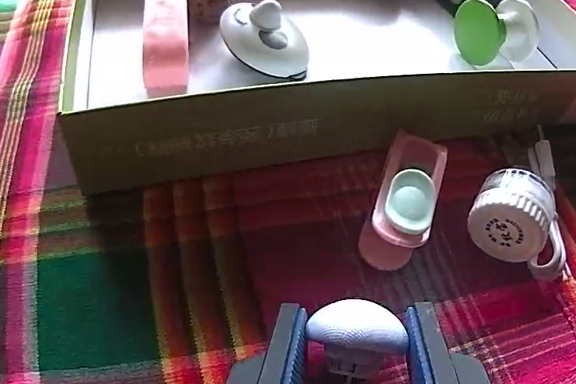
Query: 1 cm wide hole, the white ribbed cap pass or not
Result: nope
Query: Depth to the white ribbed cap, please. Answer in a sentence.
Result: It's about 14.4 cm away.
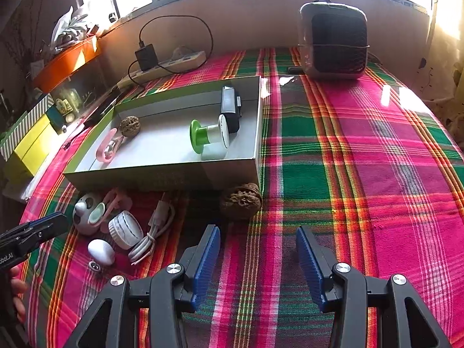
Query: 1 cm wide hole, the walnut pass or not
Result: nope
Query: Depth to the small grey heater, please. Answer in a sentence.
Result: It's about 22.6 cm away.
